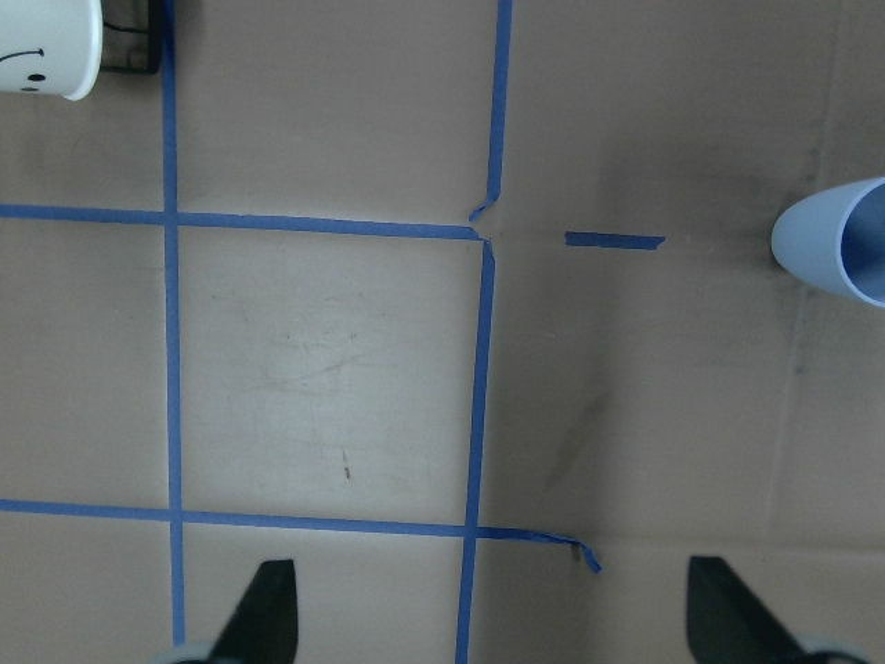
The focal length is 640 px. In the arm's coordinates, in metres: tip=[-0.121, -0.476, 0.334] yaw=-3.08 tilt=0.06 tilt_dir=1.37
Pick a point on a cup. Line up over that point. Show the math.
Cup: pixel (50, 38)
Where the gripper would land: (469, 335)
Error right in the image ≈ -0.230 m
Error up in the image ≈ 0.187 m
Image right, in the arm's axes = (cos(yaw), sin(yaw)) = (cos(-3.08), sin(-3.08)) = (-0.998, -0.062)
Image up, in the arm's axes = (-sin(yaw), cos(yaw)) = (0.062, -0.998)
Move = error right × image right + error up × image up = -0.230 × (-0.998, -0.062) + 0.187 × (0.062, -0.998) = (0.241, -0.172) m
New position = tip + move = (-0.121, -0.476) + (0.241, -0.172) = (0.120, -0.648) m
Distance to move = √(0.241² + (-0.172)²) = 0.296 m
Lined up before moving (within 0.02 m)? 0.296 ≥ 0.02, so no
